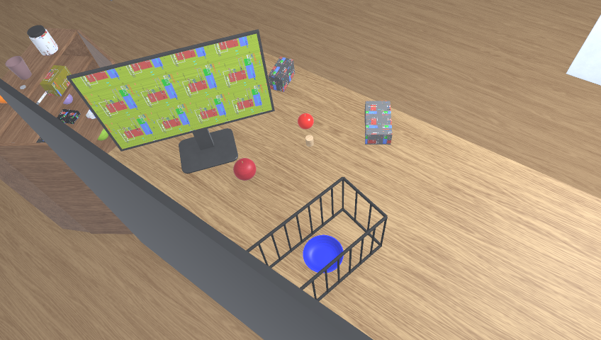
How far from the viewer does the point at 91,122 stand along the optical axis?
2.177 meters

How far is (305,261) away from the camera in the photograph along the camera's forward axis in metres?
1.278

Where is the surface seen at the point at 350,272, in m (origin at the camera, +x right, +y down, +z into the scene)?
(0.155, 0.318, 1.261)

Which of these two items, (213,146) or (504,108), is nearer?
(213,146)

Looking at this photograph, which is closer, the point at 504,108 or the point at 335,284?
the point at 335,284

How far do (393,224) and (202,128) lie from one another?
2.492 feet

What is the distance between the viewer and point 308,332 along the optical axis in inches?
34.50

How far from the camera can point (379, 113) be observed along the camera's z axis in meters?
1.554

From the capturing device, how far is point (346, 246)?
4.348ft

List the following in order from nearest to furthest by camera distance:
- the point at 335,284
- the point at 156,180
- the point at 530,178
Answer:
the point at 335,284, the point at 530,178, the point at 156,180

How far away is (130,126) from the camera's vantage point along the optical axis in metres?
1.385

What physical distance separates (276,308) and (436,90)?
201.7 centimetres

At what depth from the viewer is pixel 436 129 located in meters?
1.567

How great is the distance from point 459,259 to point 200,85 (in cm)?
99.6

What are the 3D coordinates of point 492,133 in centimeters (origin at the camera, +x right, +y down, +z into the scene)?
(108.5, -20.7, 230.1)

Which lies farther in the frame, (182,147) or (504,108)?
(504,108)

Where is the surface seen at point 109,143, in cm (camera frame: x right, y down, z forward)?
(-107.1, -14.9, 228.0)

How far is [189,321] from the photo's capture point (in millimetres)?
1846

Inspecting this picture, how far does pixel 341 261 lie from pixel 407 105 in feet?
4.833

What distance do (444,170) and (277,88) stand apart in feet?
2.511

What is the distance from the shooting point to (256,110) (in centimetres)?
149.1

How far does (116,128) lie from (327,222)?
77.9 centimetres

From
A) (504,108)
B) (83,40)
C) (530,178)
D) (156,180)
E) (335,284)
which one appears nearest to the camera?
(335,284)
